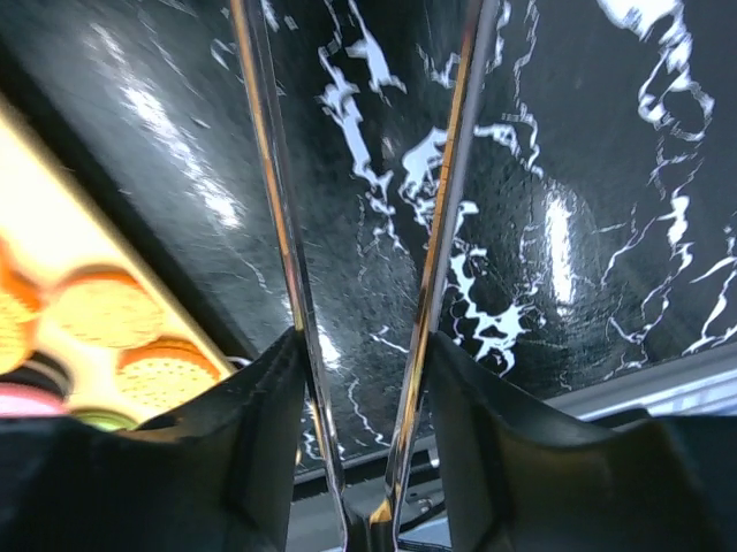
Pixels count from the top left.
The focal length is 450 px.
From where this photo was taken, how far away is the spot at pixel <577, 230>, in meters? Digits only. 0.205
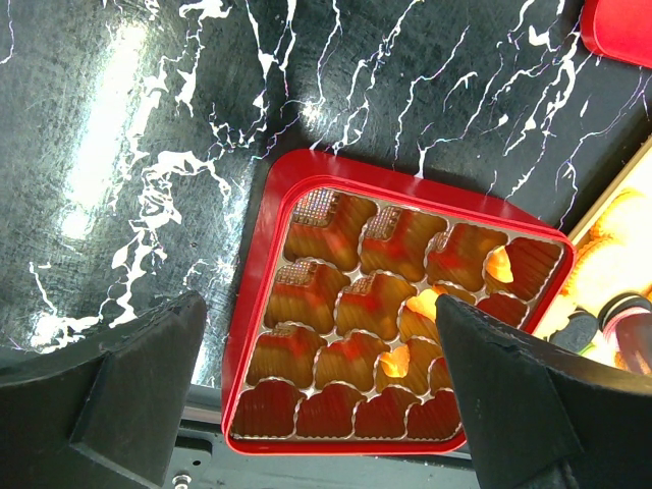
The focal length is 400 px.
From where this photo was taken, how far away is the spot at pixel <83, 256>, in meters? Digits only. 0.227
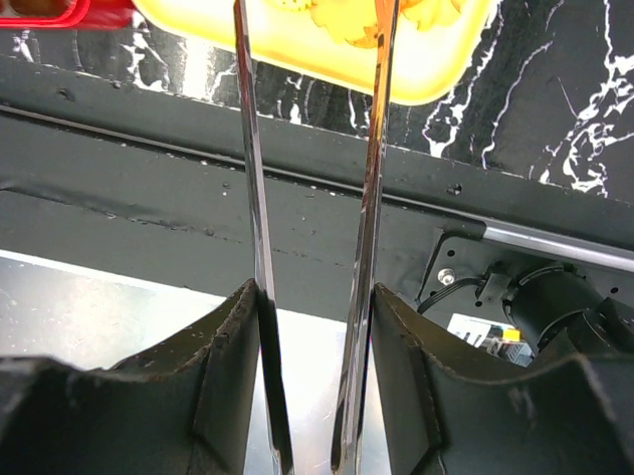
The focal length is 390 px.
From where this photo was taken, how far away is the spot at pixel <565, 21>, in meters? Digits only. 0.246
